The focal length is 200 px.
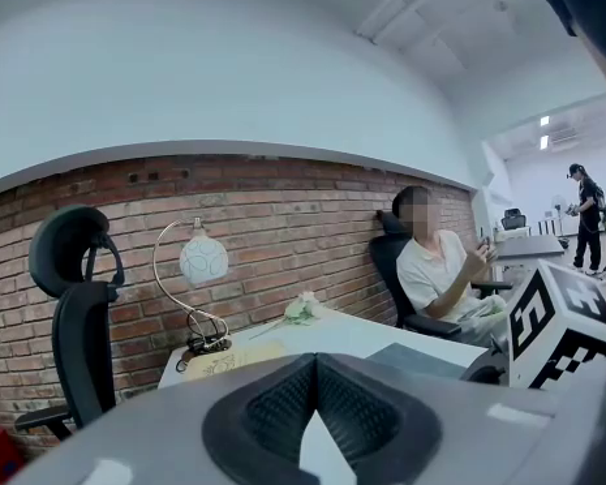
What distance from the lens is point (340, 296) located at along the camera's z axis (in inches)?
36.41

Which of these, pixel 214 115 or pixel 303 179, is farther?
pixel 303 179

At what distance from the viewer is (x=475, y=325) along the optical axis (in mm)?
567

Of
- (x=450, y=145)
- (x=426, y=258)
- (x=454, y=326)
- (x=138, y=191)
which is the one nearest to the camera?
(x=454, y=326)

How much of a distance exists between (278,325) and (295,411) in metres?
0.646

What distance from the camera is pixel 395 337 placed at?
1.382 ft

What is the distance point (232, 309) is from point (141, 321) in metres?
0.330

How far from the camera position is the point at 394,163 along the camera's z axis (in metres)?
1.086

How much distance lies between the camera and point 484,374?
0.430 feet

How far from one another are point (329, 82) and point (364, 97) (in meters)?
0.273

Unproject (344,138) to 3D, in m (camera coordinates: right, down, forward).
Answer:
(0.199, -0.514, 0.910)

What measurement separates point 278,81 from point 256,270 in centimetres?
85.3

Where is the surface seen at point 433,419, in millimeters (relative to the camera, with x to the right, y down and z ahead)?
(41, 55, 40)

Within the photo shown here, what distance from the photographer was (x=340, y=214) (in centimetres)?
100.3

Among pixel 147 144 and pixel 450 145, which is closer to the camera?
pixel 147 144

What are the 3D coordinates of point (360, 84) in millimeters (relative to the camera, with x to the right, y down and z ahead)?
(355, -1048, 1087)

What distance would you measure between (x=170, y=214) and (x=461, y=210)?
268.5cm

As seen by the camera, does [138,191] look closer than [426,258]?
Yes

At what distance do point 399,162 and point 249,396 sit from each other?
1.347 m

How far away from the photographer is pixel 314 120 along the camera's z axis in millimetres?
841

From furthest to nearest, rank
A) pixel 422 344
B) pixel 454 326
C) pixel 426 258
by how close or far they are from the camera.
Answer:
pixel 426 258 > pixel 454 326 > pixel 422 344

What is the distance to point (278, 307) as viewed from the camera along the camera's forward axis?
2.550 ft

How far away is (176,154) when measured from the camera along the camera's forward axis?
0.640 meters
